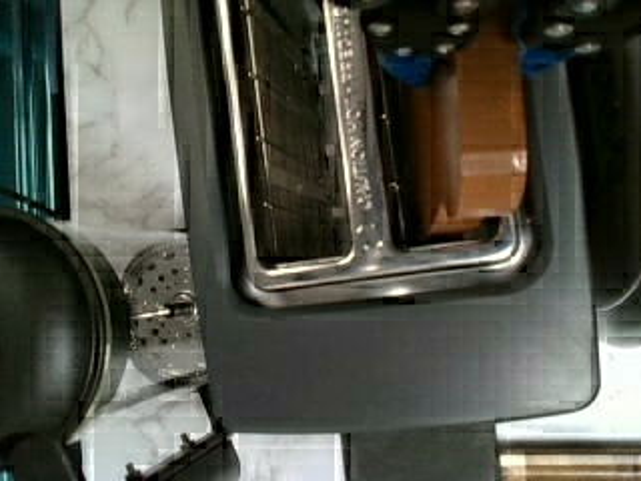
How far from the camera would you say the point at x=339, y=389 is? 20.8 centimetres
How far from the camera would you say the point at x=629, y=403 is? 34.5 centimetres
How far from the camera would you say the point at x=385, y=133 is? 21.1 centimetres
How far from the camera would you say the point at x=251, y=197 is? 22.5 centimetres
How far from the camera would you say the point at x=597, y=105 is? 19.6 centimetres
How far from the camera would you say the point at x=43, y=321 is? 22.2 centimetres
